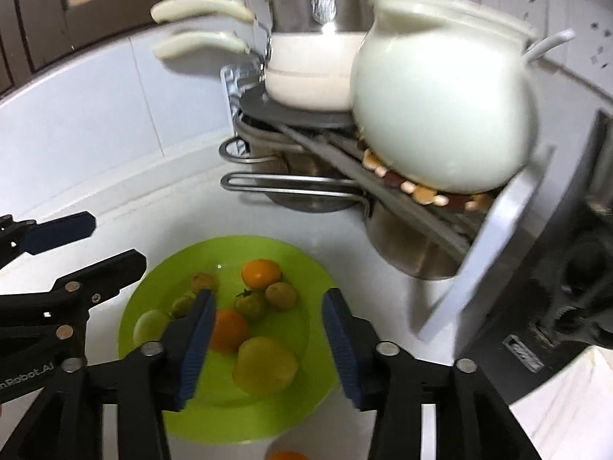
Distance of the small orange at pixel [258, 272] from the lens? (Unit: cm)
approx. 26.4cm
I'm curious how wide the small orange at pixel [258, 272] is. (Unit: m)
approx. 0.037m
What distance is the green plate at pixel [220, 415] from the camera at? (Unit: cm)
approx. 18.3cm
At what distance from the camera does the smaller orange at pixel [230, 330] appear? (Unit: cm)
approx. 21.5cm
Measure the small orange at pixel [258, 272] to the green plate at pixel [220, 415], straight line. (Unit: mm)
approx. 136mm
